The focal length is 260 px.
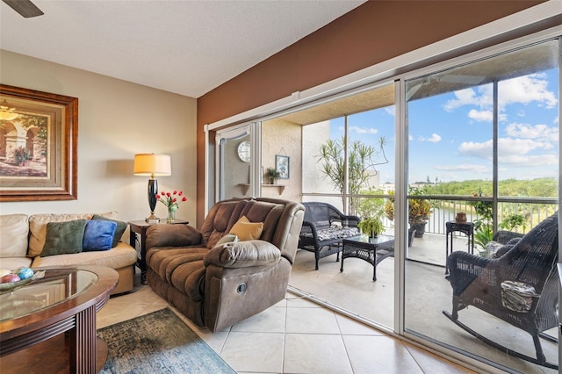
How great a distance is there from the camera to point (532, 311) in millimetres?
1539

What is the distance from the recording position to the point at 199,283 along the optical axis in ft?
6.61

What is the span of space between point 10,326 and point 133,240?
240cm

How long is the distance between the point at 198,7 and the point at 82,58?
1.87m

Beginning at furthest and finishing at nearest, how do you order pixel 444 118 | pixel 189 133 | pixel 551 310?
pixel 189 133
pixel 444 118
pixel 551 310

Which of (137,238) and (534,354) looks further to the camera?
(137,238)

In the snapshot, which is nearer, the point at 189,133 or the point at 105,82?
the point at 105,82

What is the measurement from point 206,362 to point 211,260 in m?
0.65

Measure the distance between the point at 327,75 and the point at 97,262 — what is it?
2.92m

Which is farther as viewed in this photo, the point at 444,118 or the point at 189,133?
the point at 189,133

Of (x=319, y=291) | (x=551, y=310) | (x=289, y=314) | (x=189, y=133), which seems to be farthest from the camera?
(x=189, y=133)

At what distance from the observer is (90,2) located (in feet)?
7.22

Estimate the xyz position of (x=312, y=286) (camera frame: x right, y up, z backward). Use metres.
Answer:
(0.37, -1.19, -3.13)

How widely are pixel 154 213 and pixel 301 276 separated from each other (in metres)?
2.33

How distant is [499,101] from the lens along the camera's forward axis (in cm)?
167

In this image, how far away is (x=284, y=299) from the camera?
2.76 metres

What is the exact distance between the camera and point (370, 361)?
176cm

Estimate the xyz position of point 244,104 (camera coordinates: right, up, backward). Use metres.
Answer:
(-0.49, 1.12, -3.52)

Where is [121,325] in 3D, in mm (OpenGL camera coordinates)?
(-1331, -1155, -2180)

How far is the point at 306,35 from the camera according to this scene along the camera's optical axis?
8.80 ft

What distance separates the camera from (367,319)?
231 centimetres

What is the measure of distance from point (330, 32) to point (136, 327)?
3108 millimetres

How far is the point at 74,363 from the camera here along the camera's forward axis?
1.46 m
